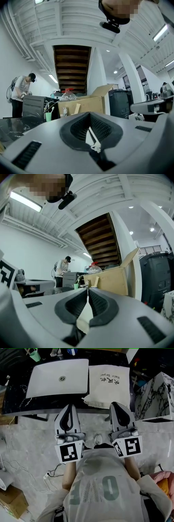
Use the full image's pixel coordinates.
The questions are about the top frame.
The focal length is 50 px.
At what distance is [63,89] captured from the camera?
98.19 inches

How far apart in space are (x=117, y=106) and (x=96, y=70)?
41.11 inches

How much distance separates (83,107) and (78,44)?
1654 millimetres

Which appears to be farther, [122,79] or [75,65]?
[122,79]

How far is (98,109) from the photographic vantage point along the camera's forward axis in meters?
0.584

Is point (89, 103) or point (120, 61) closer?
point (89, 103)

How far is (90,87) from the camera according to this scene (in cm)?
206.5

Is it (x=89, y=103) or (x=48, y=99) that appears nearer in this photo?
(x=89, y=103)

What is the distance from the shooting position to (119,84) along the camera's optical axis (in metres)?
6.694

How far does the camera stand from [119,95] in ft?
3.277

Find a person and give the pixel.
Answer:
(20, 91)

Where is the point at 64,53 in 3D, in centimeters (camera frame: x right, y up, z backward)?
(-80.2, 118.6, -154.0)

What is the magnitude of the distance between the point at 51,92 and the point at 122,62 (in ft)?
15.170

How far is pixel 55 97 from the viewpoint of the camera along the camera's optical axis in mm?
1352

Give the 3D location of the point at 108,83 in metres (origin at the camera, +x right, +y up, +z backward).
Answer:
(2.989, 0.538, -6.640)

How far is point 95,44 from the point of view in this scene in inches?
49.34

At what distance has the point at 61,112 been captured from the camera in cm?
53.3

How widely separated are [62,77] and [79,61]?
0.986 m
